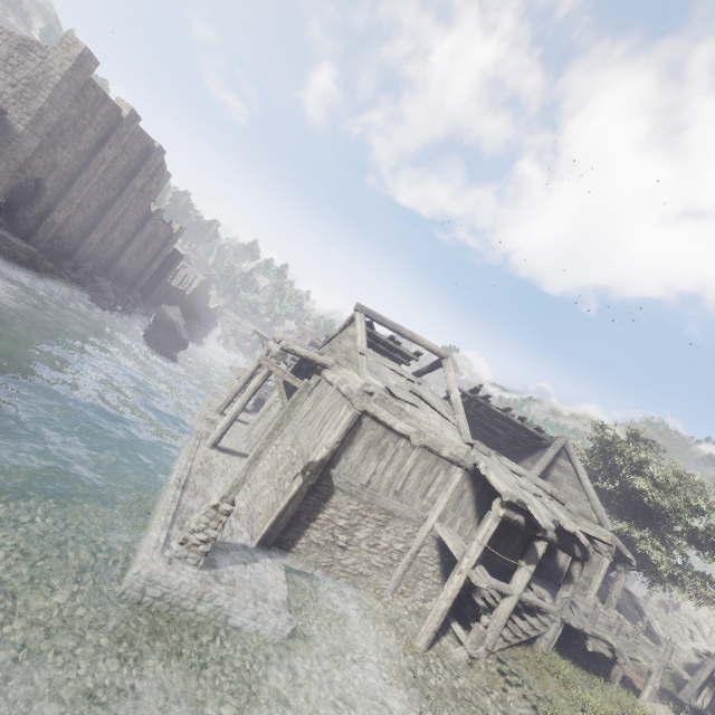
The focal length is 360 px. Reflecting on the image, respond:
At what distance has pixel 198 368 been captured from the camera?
3491 centimetres

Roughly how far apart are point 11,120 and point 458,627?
34007mm

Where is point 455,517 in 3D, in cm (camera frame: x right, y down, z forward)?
(361, 592, 1320)

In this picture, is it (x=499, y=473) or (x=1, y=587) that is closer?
(x=1, y=587)

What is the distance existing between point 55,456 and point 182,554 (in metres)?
5.42

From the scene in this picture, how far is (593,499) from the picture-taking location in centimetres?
1723

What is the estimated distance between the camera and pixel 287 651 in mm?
8430

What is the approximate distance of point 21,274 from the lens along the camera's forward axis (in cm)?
2245

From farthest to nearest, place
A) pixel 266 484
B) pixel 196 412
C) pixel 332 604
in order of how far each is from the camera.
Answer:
pixel 196 412
pixel 266 484
pixel 332 604

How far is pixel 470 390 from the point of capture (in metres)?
18.8

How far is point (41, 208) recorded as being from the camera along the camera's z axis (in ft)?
82.6

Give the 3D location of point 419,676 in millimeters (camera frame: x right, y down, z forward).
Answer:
(1673, 8608, 9648)

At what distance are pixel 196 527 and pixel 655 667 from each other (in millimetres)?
17523

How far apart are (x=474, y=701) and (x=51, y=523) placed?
11.7 metres

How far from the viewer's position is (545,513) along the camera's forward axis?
36.6ft

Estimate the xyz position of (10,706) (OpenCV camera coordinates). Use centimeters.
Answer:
(-483, 486, 497)

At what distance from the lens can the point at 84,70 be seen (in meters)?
21.7

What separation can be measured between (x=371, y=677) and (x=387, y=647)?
4.89 feet

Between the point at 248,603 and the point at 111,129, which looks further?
the point at 111,129

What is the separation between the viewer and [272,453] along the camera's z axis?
1491 cm

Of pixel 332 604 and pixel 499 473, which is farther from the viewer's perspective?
pixel 499 473

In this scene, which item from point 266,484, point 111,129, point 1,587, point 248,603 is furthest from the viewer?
point 111,129

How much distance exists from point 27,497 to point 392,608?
11034 millimetres
